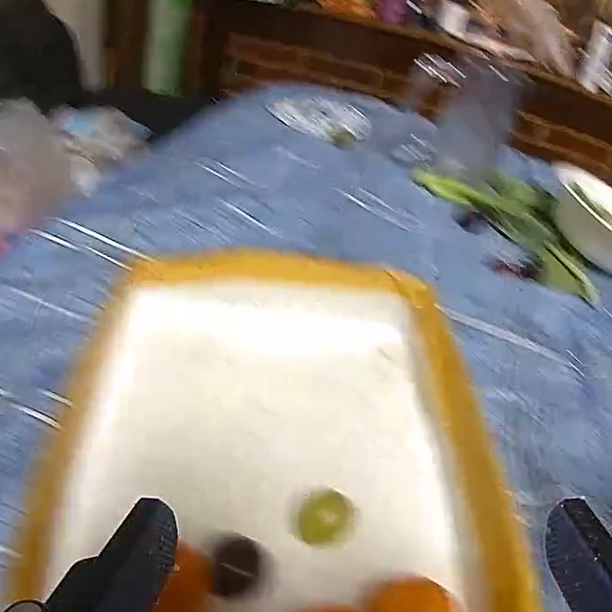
[request] Width across the green grape, please.
(a) 1.0 inches (b) 0.6 inches
[reply] a
[request] How long would a straight line from the orange fruit @ (186, 584) to the dark fruit @ (239, 564) be?
(a) 1.6 inches (b) 1.0 inches
[reply] b
[request] Guess how far the dark fruit @ (239, 564) is from the lens.
(a) 7.6 inches (b) 13.2 inches
[reply] a
[request] In terms of distance to the camera, which is greater: the green grape or the orange fruit @ (186, 584)?
(a) the green grape (b) the orange fruit
[reply] a
